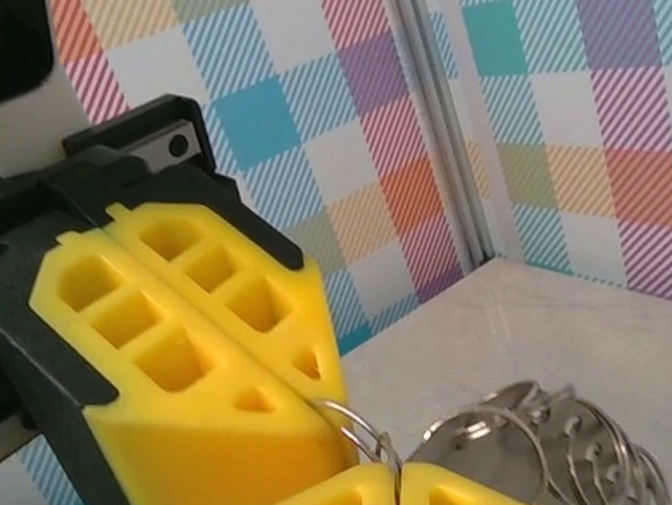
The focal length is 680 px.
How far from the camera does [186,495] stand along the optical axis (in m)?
0.12

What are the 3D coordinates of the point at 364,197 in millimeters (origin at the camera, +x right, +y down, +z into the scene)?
(39, -73, 899)

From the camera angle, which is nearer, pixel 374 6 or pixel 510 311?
pixel 510 311

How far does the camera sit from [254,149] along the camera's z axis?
81.1 centimetres

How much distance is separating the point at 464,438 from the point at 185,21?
0.71 m

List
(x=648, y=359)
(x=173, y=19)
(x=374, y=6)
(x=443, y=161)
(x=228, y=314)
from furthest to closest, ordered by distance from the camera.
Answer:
(x=443, y=161) > (x=374, y=6) > (x=173, y=19) > (x=648, y=359) > (x=228, y=314)

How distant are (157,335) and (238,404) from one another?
19 mm

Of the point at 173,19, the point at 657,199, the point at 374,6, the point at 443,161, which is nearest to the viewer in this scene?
the point at 657,199

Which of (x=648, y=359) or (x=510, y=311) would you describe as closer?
(x=648, y=359)

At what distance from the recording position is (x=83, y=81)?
707 millimetres

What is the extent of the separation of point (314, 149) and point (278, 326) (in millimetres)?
742

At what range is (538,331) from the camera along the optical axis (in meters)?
0.74

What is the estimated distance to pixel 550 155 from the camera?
2.620ft

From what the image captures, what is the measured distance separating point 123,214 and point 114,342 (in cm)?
2.9

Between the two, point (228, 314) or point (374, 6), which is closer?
point (228, 314)

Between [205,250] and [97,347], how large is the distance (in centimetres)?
2.8

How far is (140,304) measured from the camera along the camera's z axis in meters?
0.12

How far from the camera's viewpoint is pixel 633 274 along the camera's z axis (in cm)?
77.1

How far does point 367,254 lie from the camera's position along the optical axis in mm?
916

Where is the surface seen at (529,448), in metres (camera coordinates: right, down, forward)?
(0.037, 0.037, 0.125)

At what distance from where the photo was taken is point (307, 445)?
110 mm

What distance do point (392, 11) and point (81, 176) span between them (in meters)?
0.79

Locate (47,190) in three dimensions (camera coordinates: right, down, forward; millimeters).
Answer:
(-59, -13, 144)
